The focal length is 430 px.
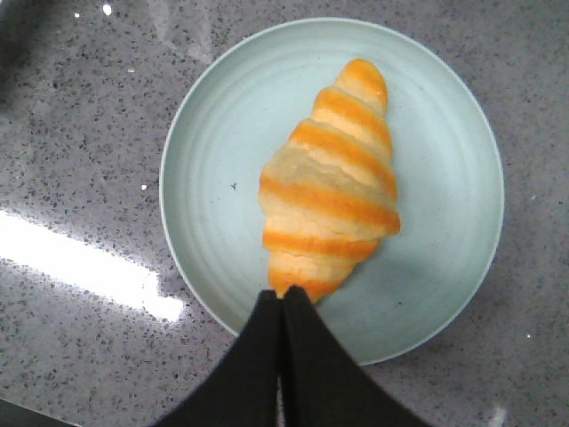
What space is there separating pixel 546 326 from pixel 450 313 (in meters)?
0.080

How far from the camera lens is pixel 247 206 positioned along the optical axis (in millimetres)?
263

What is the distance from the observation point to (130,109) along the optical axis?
0.262 metres

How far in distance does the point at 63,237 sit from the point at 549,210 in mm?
304

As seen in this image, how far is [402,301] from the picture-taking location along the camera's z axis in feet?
0.864

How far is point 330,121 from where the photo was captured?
0.784ft

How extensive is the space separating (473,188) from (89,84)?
240 millimetres

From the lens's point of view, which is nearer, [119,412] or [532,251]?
[119,412]

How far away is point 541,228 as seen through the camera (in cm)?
29.0

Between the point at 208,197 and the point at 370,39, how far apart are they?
5.34 inches

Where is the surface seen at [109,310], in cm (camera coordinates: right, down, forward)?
(-10.1, 6.1, 24.9)

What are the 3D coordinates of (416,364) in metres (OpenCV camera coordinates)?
(0.079, 0.099, 0.270)

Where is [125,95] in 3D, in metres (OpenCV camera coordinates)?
(-0.097, -0.065, 0.262)

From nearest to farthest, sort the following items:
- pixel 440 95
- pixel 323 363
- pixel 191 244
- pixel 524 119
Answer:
pixel 323 363 → pixel 191 244 → pixel 440 95 → pixel 524 119

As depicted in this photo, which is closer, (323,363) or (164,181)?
(323,363)

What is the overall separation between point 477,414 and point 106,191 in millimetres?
262

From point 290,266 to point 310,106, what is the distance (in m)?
0.102

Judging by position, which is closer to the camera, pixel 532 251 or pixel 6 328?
pixel 6 328

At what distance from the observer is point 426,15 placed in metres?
0.292

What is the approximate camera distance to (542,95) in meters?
0.298

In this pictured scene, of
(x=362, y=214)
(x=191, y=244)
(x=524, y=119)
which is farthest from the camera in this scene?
(x=524, y=119)

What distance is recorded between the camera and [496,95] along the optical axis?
0.293 m

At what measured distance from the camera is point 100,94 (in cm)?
26.0
